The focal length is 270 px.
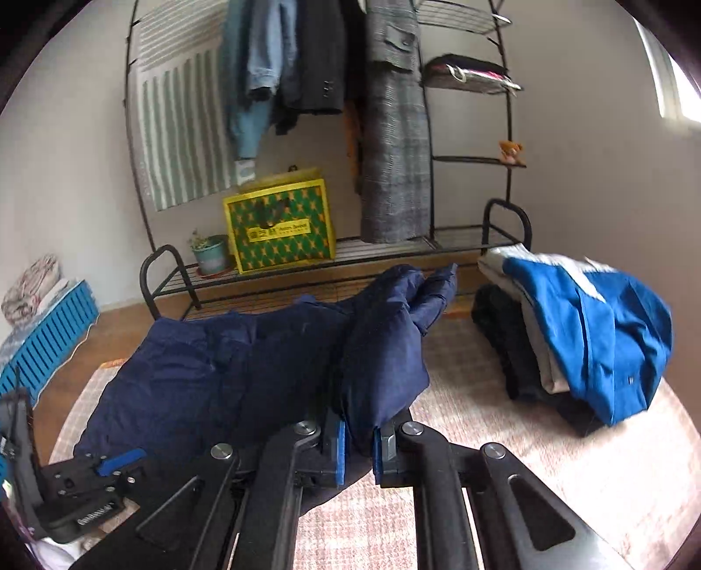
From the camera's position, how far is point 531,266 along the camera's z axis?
29.6cm

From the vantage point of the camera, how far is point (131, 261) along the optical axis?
123.4cm

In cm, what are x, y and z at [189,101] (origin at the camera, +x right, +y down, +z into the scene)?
(-53.8, -66.9, 57.7)

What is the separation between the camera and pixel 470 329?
1.353 ft

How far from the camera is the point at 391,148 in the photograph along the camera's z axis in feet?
1.994

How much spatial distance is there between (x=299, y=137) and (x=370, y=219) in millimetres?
543

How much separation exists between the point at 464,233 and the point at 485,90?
0.640 metres

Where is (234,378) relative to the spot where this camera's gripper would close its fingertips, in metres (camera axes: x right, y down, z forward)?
(-0.149, 0.056, 0.178)

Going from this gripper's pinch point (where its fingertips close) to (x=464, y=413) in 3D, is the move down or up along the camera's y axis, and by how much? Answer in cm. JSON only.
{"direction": "down", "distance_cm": 9.3}

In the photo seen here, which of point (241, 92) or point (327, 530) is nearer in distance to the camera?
point (327, 530)

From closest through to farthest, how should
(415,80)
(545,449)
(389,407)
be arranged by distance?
(389,407), (545,449), (415,80)

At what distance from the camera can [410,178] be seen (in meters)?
0.700

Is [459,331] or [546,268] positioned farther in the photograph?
[459,331]

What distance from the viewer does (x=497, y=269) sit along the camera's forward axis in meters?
0.361

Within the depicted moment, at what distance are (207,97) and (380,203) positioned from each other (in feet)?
2.235

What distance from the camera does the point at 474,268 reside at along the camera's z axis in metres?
1.219

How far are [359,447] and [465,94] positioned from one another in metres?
1.506

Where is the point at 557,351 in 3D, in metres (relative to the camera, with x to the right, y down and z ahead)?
(0.224, 0.052, 0.228)

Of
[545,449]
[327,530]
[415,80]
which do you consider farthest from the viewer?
[415,80]

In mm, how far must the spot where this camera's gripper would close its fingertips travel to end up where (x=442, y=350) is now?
278

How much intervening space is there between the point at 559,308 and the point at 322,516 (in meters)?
0.343

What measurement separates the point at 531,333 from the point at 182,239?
1533mm

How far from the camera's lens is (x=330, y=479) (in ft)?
0.202

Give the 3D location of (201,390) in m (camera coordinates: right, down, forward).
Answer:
(-0.198, 0.112, 0.300)

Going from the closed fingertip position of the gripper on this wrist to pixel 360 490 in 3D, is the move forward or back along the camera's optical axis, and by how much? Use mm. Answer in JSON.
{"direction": "forward", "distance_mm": 82}

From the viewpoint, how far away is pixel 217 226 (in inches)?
47.81

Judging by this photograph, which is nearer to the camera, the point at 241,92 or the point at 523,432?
the point at 523,432
